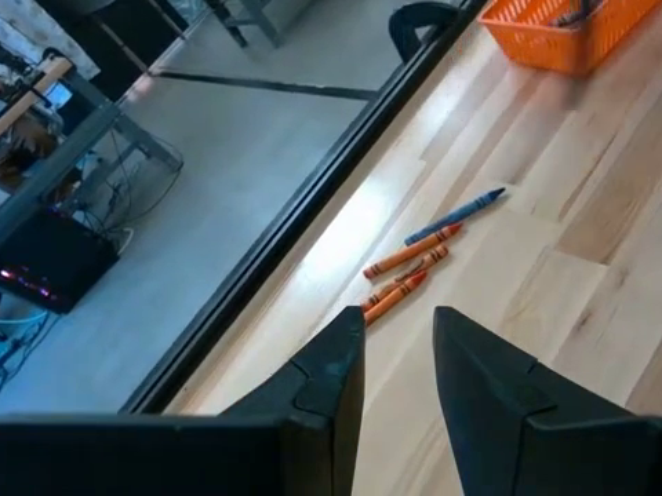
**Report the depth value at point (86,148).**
286cm

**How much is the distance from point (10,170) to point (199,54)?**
210cm

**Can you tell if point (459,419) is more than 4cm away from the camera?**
yes

